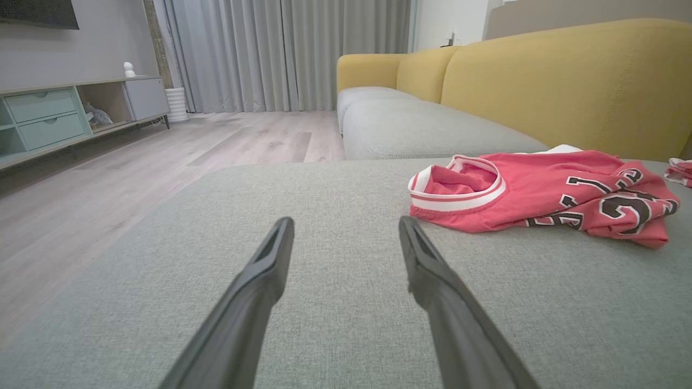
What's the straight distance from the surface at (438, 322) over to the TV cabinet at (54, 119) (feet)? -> 7.6 feet
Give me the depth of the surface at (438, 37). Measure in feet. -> 7.9 feet
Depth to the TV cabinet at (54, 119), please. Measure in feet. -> 4.9 feet
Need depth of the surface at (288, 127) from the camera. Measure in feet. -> 8.7 feet
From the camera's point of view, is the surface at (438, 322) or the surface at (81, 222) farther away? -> The surface at (81, 222)
